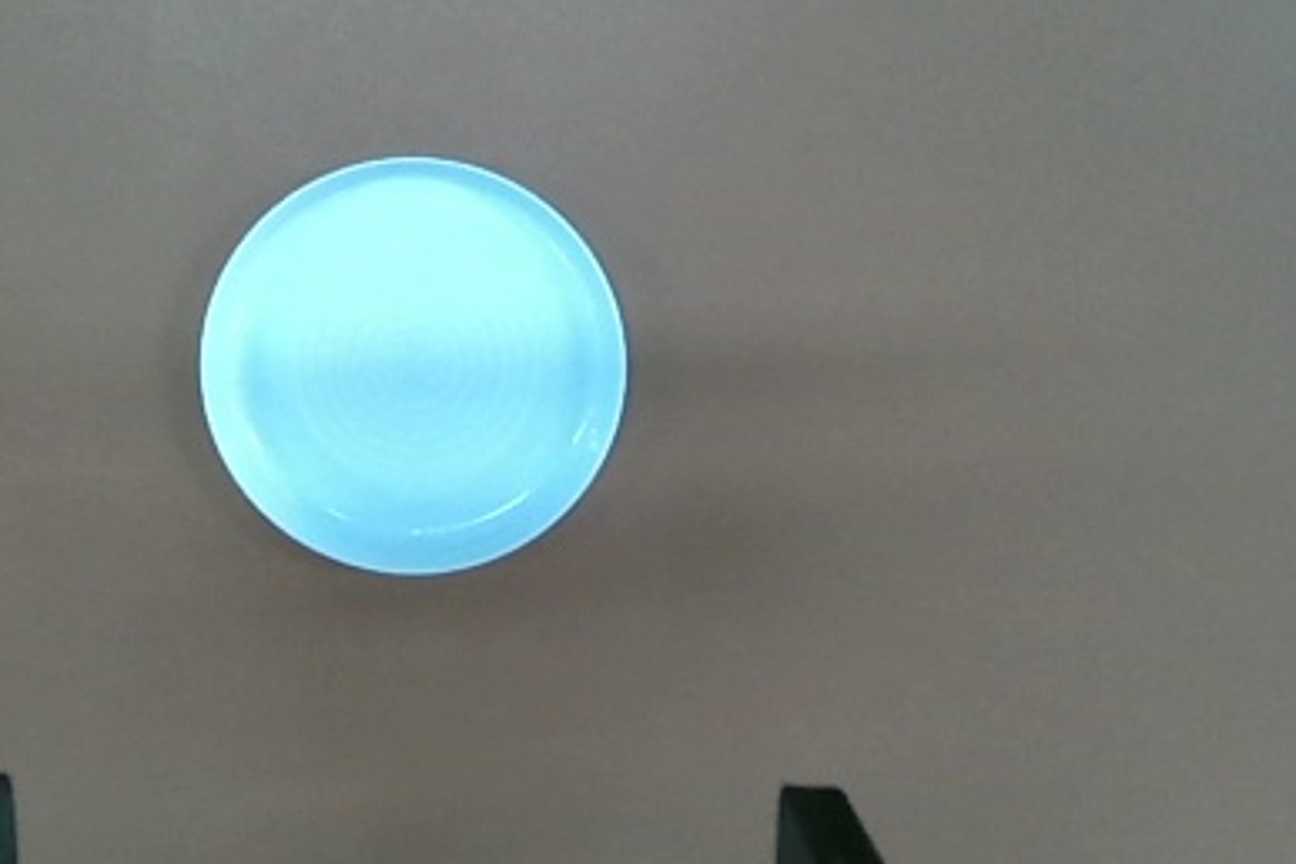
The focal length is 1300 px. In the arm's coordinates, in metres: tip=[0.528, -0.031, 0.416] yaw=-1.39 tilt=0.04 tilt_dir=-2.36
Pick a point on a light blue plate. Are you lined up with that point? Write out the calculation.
Light blue plate: at (413, 339)
Spot straight below the gripper: (440, 341)
Error right in the picture: about -0.011 m
Error up in the picture: about 0.001 m
Picture right, in the arm's axes = (cos(yaw), sin(yaw)) = (cos(-1.39), sin(-1.39)) = (0.180, -0.984)
Picture up, in the arm's axes = (-sin(yaw), cos(yaw)) = (0.984, 0.180)
Move = error right * picture right + error up * picture up = -0.011 * (0.180, -0.984) + 0.001 * (0.984, 0.180) = (-0.001, 0.011) m
New position = tip + move = (0.528, -0.031) + (-0.001, 0.011) = (0.527, -0.020) m
Length of the move = sqrt((-0.001)^2 + 0.011^2) = 0.011 m
Lined up (within 0.02 m)? 0.011 < 0.02, so yes
